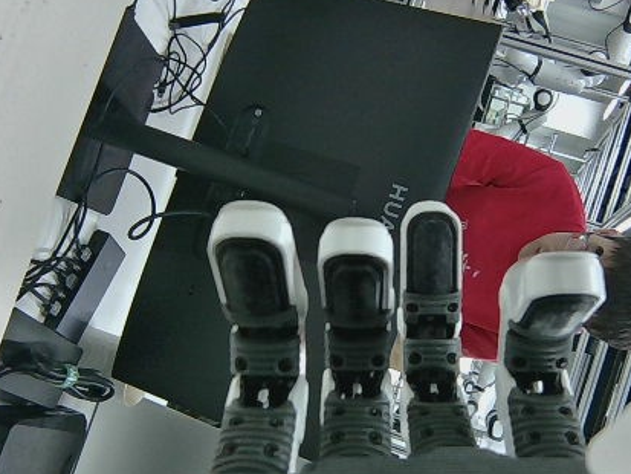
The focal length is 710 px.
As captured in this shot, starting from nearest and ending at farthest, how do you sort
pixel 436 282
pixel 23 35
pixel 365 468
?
pixel 365 468, pixel 436 282, pixel 23 35

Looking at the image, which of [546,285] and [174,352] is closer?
[546,285]

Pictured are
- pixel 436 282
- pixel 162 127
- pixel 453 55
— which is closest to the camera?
pixel 436 282

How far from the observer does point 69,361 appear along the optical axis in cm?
89.6

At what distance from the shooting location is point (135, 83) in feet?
2.804

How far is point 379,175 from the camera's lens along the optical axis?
0.801m

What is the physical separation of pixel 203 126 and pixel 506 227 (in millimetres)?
669

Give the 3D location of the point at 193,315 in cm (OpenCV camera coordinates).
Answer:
(-14.3, 9.3, 84.6)

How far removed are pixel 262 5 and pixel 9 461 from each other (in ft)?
2.009

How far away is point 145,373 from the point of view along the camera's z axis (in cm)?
85.6

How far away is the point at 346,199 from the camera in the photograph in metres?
0.739

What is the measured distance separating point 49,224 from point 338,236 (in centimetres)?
72.3

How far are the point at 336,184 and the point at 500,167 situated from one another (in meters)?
0.629

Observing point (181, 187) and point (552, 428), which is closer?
point (552, 428)

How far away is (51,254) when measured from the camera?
856mm

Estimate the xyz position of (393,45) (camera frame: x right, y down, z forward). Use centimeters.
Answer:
(9.1, -22.4, 83.7)

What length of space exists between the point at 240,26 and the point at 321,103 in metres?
0.158

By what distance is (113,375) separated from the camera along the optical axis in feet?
2.854

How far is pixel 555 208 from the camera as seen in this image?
4.263ft

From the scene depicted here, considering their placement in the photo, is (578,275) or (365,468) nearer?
(365,468)

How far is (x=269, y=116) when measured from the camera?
33.94 inches

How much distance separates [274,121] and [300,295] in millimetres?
692

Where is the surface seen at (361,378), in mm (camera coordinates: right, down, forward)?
(13, 40, 198)
